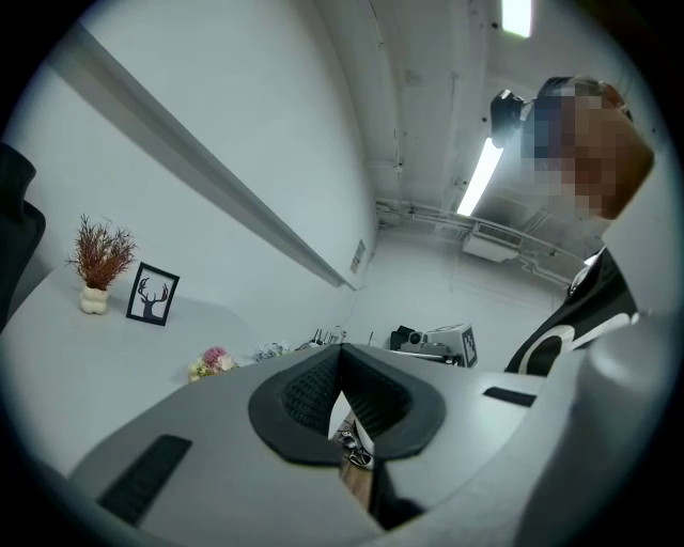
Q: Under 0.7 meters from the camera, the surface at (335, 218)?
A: no
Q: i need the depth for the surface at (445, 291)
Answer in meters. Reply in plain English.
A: Maybe 2.70 meters.
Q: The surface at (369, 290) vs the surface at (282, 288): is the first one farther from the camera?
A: yes
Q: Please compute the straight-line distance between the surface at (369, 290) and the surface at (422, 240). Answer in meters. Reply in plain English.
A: Around 1.58 meters, point to point.
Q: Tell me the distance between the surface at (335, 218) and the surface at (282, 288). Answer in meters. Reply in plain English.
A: approx 0.92 meters
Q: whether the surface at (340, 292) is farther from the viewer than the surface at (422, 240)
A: no
